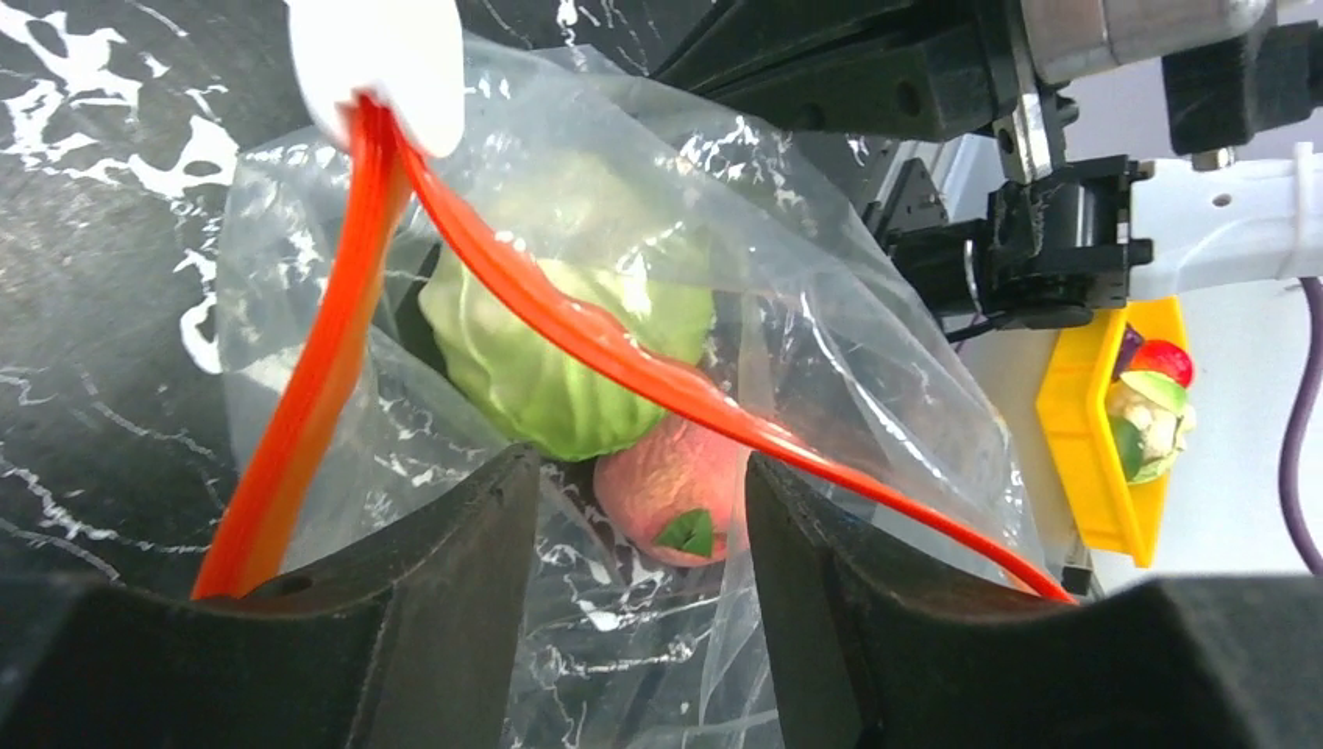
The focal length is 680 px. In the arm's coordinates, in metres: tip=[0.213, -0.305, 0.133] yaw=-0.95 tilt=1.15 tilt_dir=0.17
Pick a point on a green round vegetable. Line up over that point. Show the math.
Green round vegetable: at (548, 401)
Where the gripper would land: (405, 451)
Gap right in the picture ≈ 0.020 m
Gap up in the picture ≈ 0.015 m
Picture right, in the arm's axes = (cos(yaw), sin(yaw)) = (cos(-0.95), sin(-0.95)) = (0.582, -0.813)
Picture up, in the arm's axes = (-sin(yaw), cos(yaw)) = (0.813, 0.582)
Move = gap right × picture right + gap up × picture up = 0.020 × (0.582, -0.813) + 0.015 × (0.813, 0.582) = (0.024, -0.008) m
Target = tip + move = (0.213, -0.305) + (0.024, -0.008) = (0.237, -0.313) m
Length of the move = √(0.024² + (-0.008)²) = 0.025 m
Lined up to begin with (within 0.02 m)? 0.025 ≥ 0.02, so no
